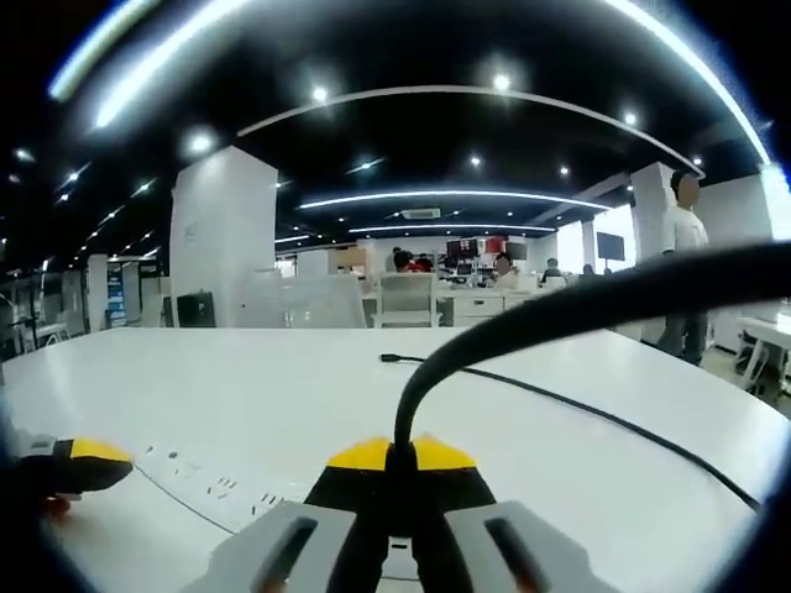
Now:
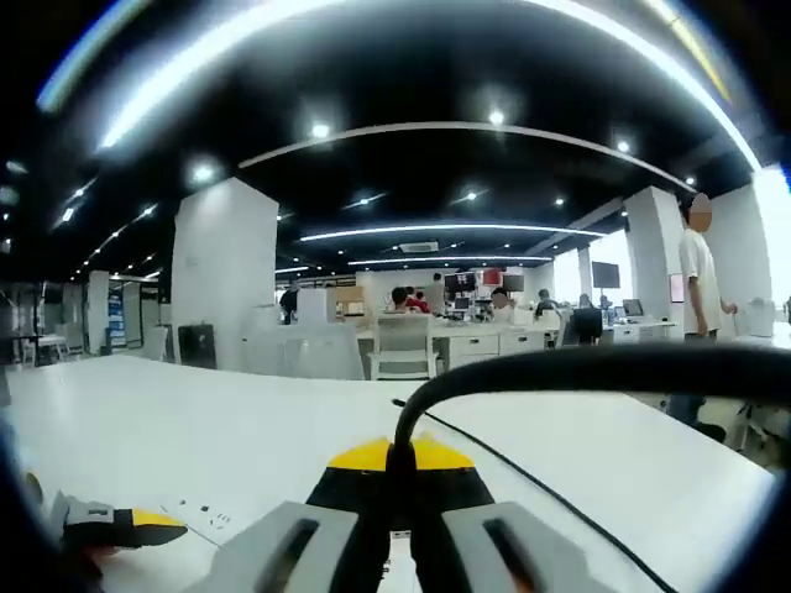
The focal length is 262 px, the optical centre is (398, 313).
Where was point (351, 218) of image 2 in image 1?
[352, 183]
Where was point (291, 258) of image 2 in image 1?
[291, 227]
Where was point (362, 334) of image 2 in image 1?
[365, 295]
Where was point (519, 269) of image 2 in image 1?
[522, 239]
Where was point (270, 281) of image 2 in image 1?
[269, 249]
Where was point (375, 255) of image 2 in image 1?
[376, 221]
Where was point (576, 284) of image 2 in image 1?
[579, 256]
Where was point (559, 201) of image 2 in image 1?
[563, 171]
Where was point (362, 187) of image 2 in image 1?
[363, 151]
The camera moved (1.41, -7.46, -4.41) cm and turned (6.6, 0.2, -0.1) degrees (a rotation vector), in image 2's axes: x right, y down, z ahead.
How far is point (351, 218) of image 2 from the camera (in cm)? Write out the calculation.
In image 1: (352, 183)
Lens distortion: too large to triangulate
Depth by eye ≈ 475.3 cm
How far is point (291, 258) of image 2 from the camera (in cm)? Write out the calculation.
In image 1: (291, 227)
Lens distortion: too large to triangulate
Depth by eye ≈ 511.1 cm
